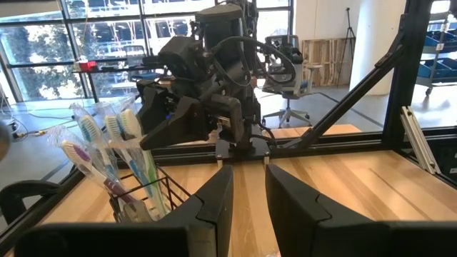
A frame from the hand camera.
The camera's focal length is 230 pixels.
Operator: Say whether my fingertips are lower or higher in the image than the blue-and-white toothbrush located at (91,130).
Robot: lower
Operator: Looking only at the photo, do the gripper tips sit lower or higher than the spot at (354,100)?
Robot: lower
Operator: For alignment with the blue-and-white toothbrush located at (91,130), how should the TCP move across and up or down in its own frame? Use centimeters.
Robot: 17.0 cm left, 3.5 cm down
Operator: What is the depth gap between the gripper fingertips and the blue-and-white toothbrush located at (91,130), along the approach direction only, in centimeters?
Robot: roughly 15.0 cm
